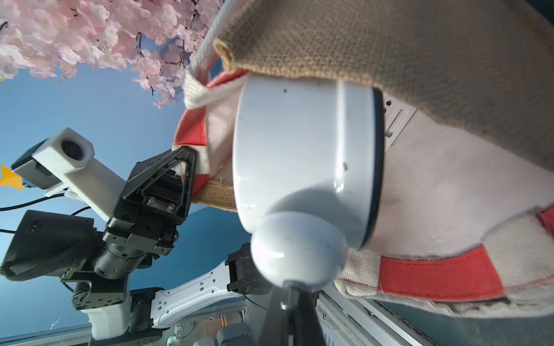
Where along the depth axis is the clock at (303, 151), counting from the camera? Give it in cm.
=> 7.5 cm.
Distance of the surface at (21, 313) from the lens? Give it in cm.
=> 57.2 cm.
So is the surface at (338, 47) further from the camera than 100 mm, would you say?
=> Nope.
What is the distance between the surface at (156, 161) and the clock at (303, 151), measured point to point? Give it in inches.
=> 8.2 in.
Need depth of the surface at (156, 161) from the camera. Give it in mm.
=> 237 mm.
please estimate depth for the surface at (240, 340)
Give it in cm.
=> 71.0 cm.
